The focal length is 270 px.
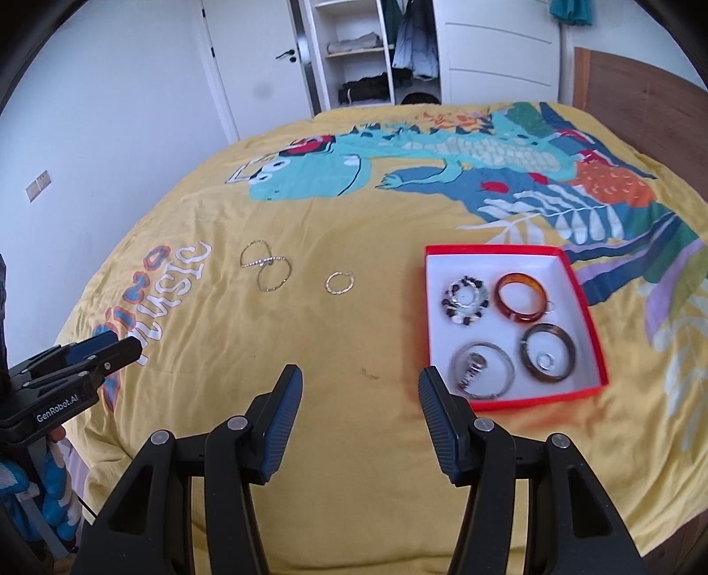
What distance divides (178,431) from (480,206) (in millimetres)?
578

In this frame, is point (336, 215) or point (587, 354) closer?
point (587, 354)

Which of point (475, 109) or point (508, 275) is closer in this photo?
point (508, 275)

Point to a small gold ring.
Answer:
[340,283]

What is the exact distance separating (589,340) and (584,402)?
72mm

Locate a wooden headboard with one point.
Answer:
(642, 102)

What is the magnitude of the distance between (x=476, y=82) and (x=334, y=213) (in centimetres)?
136.6

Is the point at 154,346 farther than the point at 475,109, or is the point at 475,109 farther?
the point at 475,109

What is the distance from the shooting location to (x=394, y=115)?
3.028 feet

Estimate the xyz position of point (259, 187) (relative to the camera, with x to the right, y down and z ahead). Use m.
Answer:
(-0.260, -0.293, 0.623)

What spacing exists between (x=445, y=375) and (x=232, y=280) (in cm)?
35.1

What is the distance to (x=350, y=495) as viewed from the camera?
204 millimetres

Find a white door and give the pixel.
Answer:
[257,67]

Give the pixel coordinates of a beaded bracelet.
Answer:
(465, 301)

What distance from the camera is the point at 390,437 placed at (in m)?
0.236

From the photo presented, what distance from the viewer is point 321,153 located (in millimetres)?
702

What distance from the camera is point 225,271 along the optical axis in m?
0.432

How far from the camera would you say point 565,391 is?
0.742ft

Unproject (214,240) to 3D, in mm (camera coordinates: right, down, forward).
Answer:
(-302, -126, 498)

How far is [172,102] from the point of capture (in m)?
1.262

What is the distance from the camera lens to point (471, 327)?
300 millimetres
